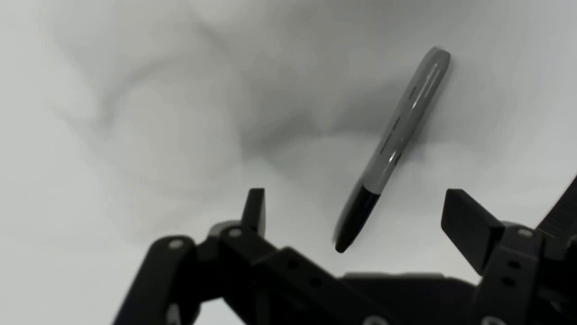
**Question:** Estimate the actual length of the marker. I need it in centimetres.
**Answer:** The physical length of the marker comes to roughly 13.8 cm.

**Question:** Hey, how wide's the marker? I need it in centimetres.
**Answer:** The real-world width of the marker is close to 1.5 cm.

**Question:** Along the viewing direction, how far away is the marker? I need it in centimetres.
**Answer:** Looking through the camera, the marker is about 18.2 cm away.

